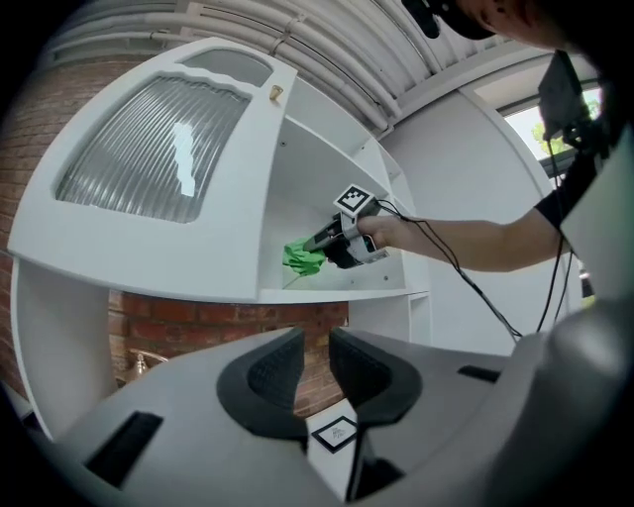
> I need the actual distance from the surface at (178, 216) to the surface at (341, 217), not the on-screen one. I need it in centimetres.
The distance is about 26.1 centimetres.
> From where this photo was taken, how far away is the surface at (341, 217) (centimetres)?
Estimated at 29.5 centimetres.
> Could you estimate how far the surface at (321, 195) is from the camera (centimetres)?
47.7 centimetres or so.
> Could you work out the distance between the surface at (404, 214) and the surface at (212, 228) (centimetres)?
67.3 centimetres or so.
> The surface at (178, 216) nearer to the lens than the surface at (232, 130)? Yes or no?
Yes.
> In terms of depth, which comes first from the camera: the surface at (404, 214) or the surface at (262, 166)?
It's the surface at (262, 166).
